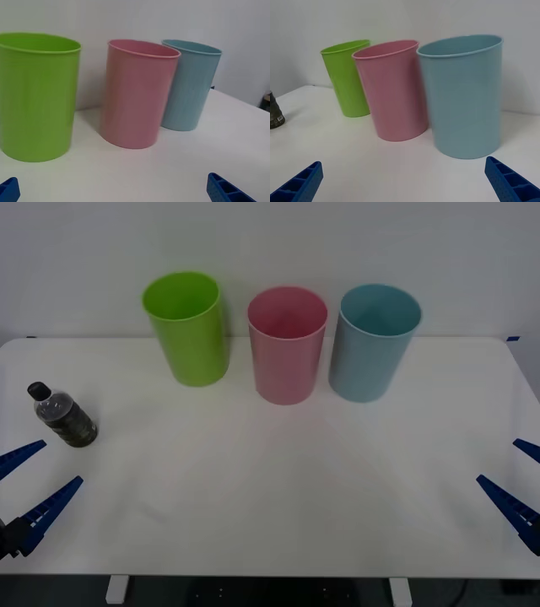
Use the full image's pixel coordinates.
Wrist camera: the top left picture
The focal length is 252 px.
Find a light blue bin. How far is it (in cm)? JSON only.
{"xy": [188, 88], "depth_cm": 64.4}
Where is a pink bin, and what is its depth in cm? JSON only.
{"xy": [135, 95], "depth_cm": 53.1}
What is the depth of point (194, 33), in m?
0.88
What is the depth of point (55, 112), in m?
0.47
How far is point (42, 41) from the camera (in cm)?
53.8
